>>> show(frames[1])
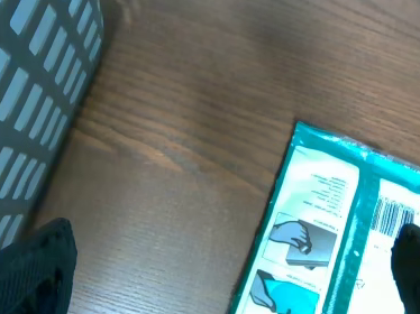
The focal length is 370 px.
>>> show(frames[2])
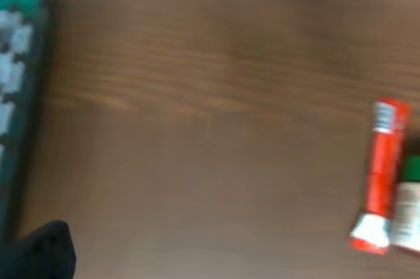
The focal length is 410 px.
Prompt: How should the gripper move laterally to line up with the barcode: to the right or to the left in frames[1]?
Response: Right

